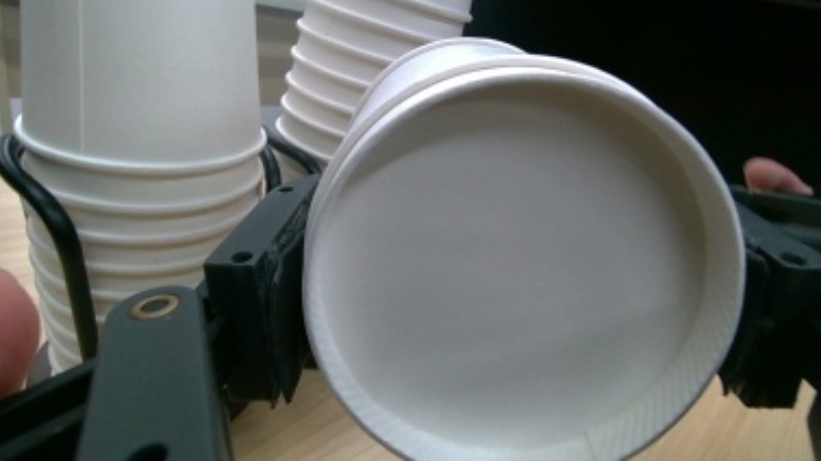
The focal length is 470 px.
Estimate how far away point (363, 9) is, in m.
0.21
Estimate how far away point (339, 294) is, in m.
0.08
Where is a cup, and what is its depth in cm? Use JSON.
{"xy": [524, 255], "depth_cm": 7.7}
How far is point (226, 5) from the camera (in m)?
0.17
